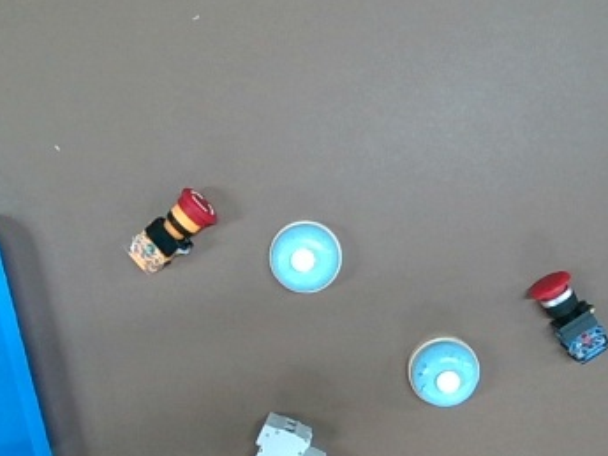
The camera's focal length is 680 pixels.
**Question:** What's the camera depth reading for the spot at pixel (397, 426)? Roughly is fine. Spell it out.
**Answer:** Sixty-one centimetres.

**Question:** distance from the spot at pixel (578, 370) to the spot at pixel (344, 92)? Roughly is fine. Spell it out.
**Answer:** Thirty-three centimetres.

**Question:** distance from camera to the spot at pixel (444, 324)? Roughly is fine. Spell it out.
**Answer:** Sixty centimetres.

**Question:** How far does the spot at pixel (578, 370) lie from the point of view of this shot? Roughly is fine. Spell it out.
**Answer:** Fifty-nine centimetres.

**Question:** Range to the spot at pixel (487, 39)? Roughly is fine. Spell it out.
**Answer:** Fifty-nine centimetres.

**Question:** what depth is the spot at pixel (235, 129) at
Roughly is fine. Spell it out.
**Answer:** Sixty-one centimetres.

